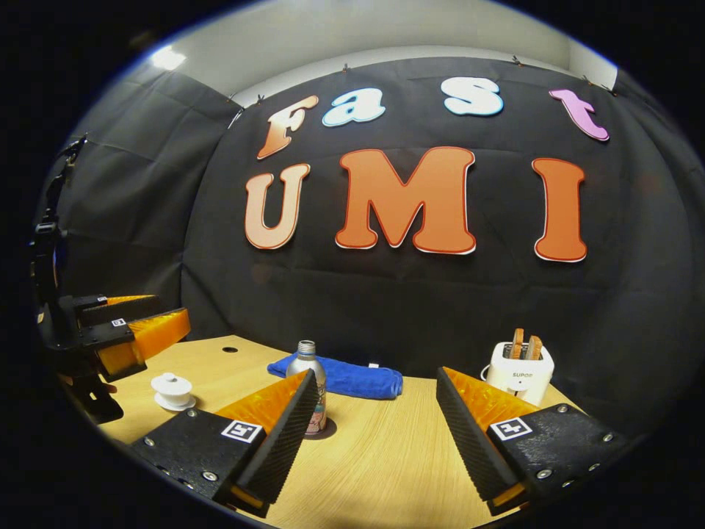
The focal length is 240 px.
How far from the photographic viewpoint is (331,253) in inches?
23.39

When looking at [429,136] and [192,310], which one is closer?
[429,136]

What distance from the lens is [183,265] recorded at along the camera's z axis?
82.4 cm

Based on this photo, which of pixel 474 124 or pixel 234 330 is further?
pixel 234 330

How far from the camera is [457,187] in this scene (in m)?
0.46

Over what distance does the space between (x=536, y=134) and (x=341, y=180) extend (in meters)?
0.55

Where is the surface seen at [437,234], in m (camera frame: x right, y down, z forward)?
(0.182, -0.076, 0.481)

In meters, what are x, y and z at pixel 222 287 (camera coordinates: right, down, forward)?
(-0.484, 0.093, 0.770)

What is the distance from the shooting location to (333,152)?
60.7 cm

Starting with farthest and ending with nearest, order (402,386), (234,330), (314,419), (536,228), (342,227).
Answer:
(234,330), (342,227), (402,386), (536,228), (314,419)

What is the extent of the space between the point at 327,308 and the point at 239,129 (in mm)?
998

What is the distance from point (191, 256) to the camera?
82.1cm

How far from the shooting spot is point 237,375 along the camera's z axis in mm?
442

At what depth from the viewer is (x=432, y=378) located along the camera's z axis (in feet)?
1.67

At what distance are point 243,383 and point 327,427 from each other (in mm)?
227

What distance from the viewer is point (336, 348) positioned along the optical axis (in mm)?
593

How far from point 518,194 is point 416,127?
32.5 cm
